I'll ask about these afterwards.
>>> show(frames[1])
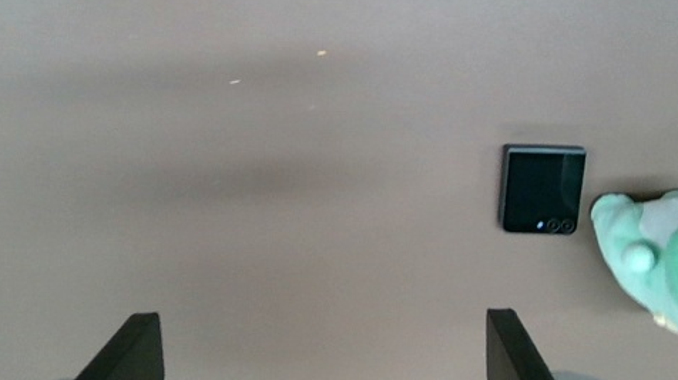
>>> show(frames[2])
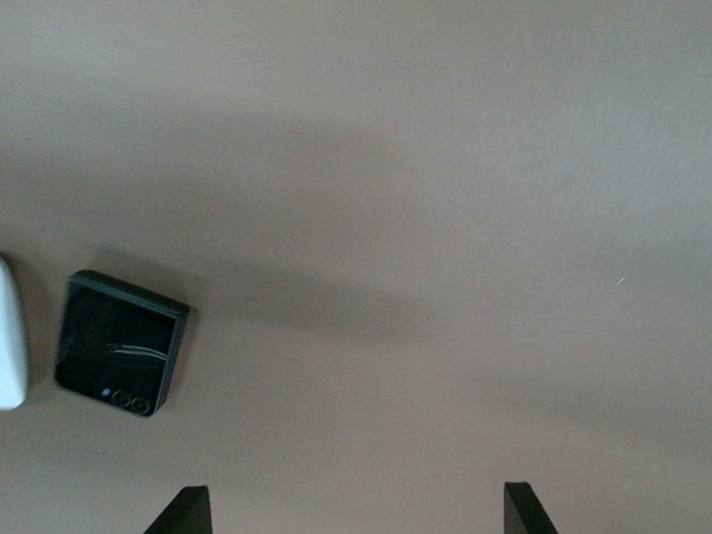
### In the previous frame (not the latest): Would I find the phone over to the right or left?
right

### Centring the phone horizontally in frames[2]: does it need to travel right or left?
right

